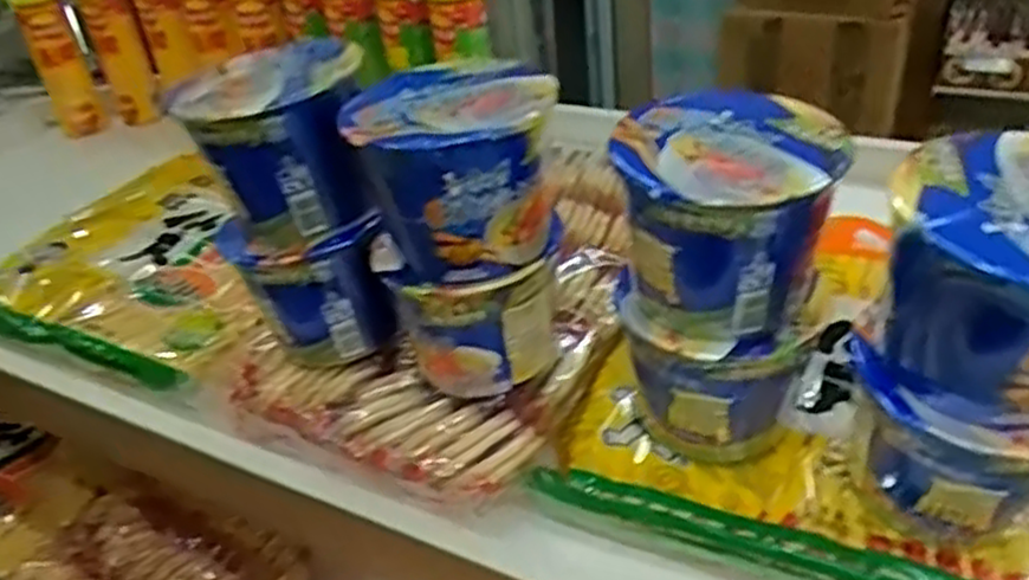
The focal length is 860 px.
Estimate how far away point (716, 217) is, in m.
0.453
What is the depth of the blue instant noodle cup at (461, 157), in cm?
56.1
